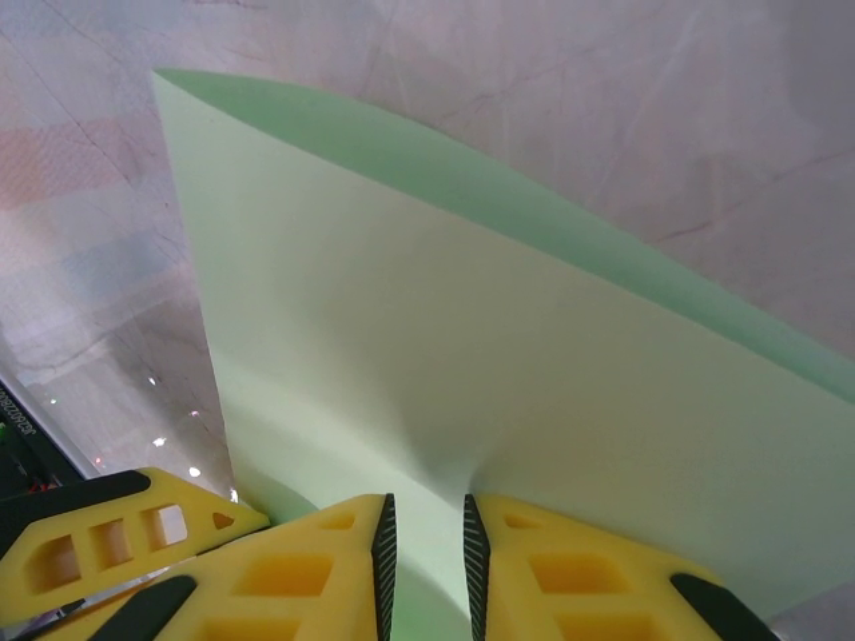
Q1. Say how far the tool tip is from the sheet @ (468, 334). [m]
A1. Measured at the fingertips, my distance to the sheet @ (468, 334) is 0.041 meters.

